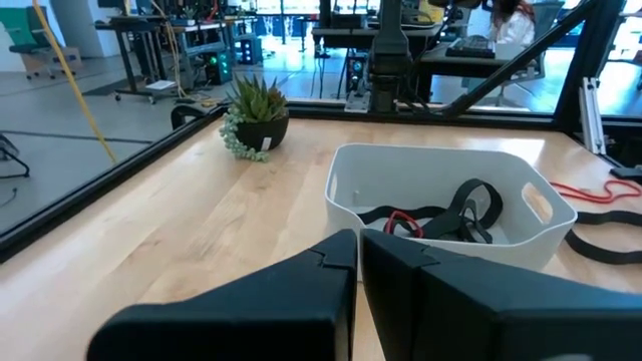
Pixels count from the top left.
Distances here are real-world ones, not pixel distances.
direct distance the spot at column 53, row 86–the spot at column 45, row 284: 584 centimeters.
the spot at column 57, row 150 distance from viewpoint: 269 centimeters.
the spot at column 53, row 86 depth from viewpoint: 462 centimeters.
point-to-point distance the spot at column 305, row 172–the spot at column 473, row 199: 24 centimeters.
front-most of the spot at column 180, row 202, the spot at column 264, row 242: The spot at column 264, row 242.
